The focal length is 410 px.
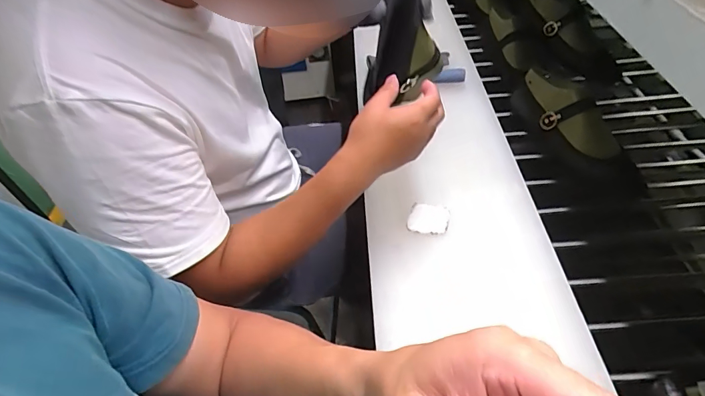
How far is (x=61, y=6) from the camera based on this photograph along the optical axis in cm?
35.9

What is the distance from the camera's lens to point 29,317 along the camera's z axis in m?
0.22

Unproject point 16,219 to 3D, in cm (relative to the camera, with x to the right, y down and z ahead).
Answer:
(-20.0, 1.3, 24.4)

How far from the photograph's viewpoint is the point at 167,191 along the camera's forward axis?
415mm

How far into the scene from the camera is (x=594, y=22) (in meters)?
0.91

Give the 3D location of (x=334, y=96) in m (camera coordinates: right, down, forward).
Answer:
(-0.086, -0.496, 1.998)

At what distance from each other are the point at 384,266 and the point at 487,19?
72.4 cm

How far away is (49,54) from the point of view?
332 millimetres

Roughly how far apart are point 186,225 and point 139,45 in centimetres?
18.3

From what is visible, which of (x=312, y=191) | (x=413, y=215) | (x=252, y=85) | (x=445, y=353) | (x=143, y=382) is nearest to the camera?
(x=445, y=353)

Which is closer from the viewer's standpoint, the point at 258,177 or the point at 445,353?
the point at 445,353

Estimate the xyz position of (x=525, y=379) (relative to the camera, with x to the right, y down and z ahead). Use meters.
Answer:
(0.067, 0.070, 0.159)

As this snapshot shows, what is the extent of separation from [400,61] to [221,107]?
26.6 centimetres

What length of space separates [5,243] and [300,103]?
6.007 feet

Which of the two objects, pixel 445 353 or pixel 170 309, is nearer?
pixel 445 353

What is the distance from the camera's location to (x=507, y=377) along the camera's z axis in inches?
6.40

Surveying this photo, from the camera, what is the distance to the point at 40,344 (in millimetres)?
225

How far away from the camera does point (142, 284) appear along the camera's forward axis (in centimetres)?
31.0

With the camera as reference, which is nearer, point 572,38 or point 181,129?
point 181,129

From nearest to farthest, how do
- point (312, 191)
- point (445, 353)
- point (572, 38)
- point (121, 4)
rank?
point (445, 353) < point (121, 4) < point (312, 191) < point (572, 38)

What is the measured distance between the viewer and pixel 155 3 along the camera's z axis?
1.355ft

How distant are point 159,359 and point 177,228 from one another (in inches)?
6.60

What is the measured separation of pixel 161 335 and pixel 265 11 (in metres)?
0.29
